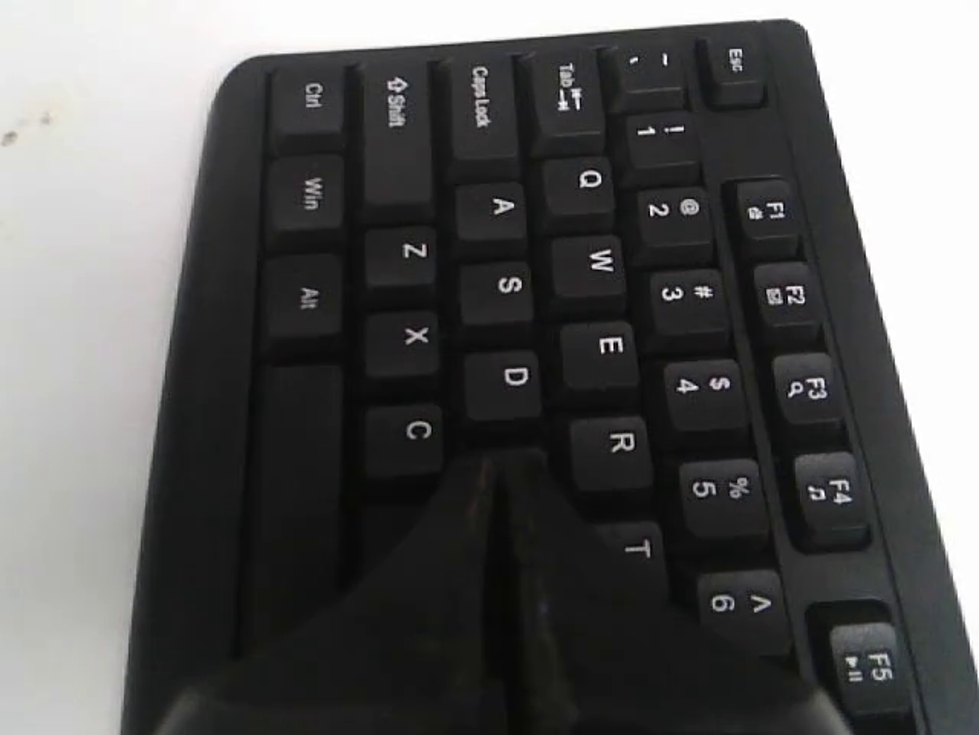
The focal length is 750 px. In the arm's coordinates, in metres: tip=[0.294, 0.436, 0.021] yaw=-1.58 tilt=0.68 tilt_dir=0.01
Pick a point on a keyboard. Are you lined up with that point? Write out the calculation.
Keyboard: pixel (578, 248)
Spot straight below the gripper: (496, 552)
Gap right in the image: about 0.016 m
Gap up in the image: about 0.060 m
Image right, in the arm's axes = (cos(yaw), sin(yaw)) = (cos(-1.58), sin(-1.58)) = (-0.009, -1.000)
Image up, in the arm's axes = (-sin(yaw), cos(yaw)) = (1.000, -0.009)
Move = gap right * image right + gap up * image up = 0.016 * (-0.009, -1.000) + 0.060 * (1.000, -0.009) = (0.060, -0.017) m
Goal = tip + move = (0.294, 0.436) + (0.060, -0.017) = (0.354, 0.419) m
Length of the move = sqrt(0.060^2 + (-0.017)^2) = 0.062 m
Lined up (within 0.02 m)? 0.062 >= 0.02, so no
